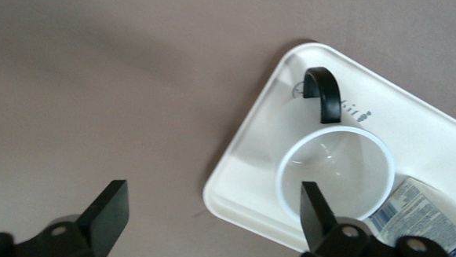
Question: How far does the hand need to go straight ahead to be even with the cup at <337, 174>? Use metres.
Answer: Something like 0.125 m.

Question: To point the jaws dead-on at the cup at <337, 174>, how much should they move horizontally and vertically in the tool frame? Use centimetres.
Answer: It's 11.1 cm right and 3.7 cm down.

